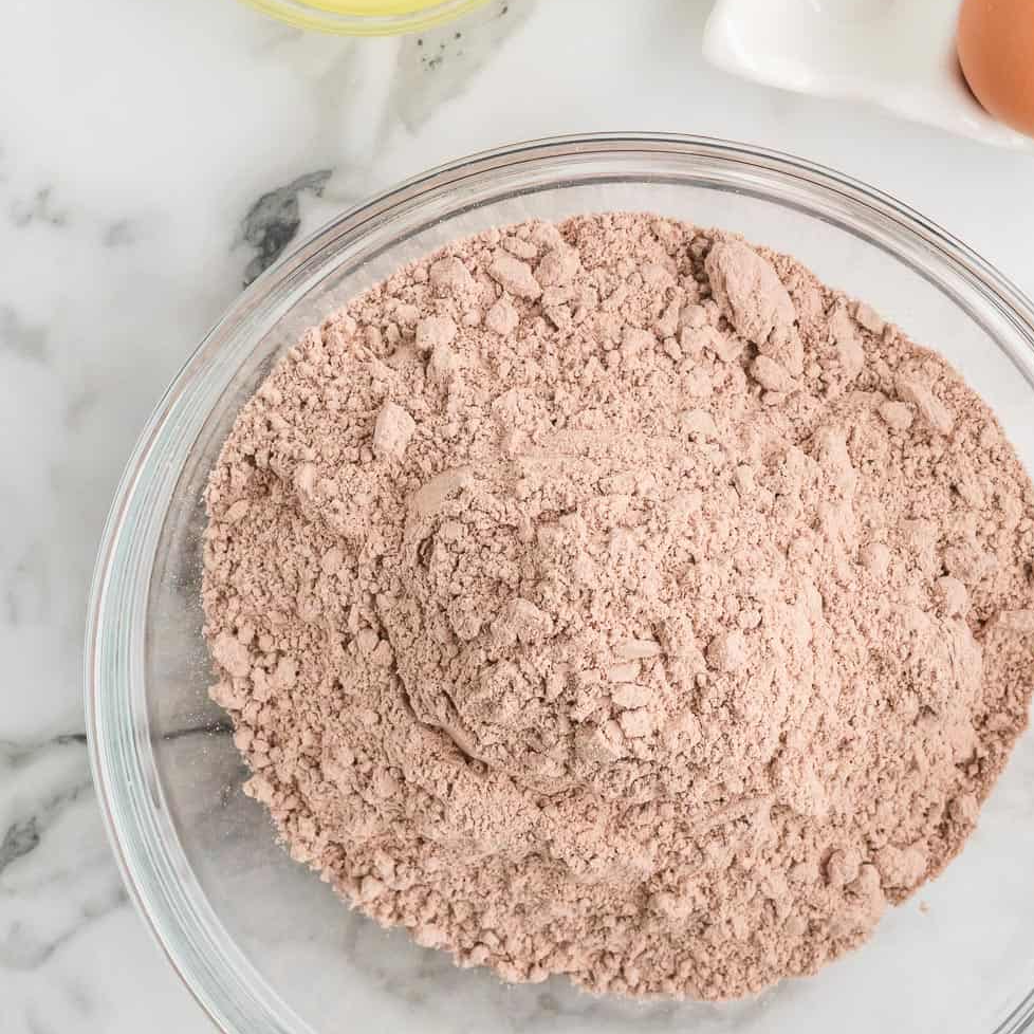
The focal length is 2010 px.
Operator: How far does the pink powder mound seen at <621, 608> lie from the point of view of this shot? Measure in centimetres.
Robot: 36.0 cm
Operator: How far does pixel <981, 756> lie from the point of view of this shot? Measure in centimetres.
Robot: 40.6 cm
Operator: How far does pixel <938, 41> lie from the point of view of this shot? Measure in centimetres.
Robot: 41.9 cm
Operator: How far does pixel <589, 524> lie from the point of view of this shot? Measure in centimetres.
Robot: 36.4 cm
Operator: How far does pixel <862, 375> lie from the point of view of this shot? Measure in centimetres.
Robot: 40.6 cm
Operator: Based on this photo, what's the distance between pixel <938, 41> and the pink powder mound seen at <621, 608>? Measure in centimetres.
Robot: 13.9 cm
Operator: Measure pixel <862, 375> to pixel <981, 756>, straight line. Measure in centimetres.
Robot: 8.0 cm
